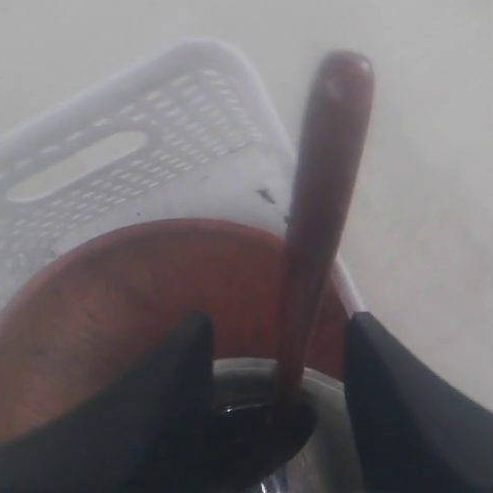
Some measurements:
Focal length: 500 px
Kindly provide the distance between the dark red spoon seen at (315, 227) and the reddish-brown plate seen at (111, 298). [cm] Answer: 8.7 cm.
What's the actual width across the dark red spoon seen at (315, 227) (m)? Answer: 0.024 m.
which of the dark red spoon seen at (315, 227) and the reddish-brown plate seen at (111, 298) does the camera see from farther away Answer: The dark red spoon.
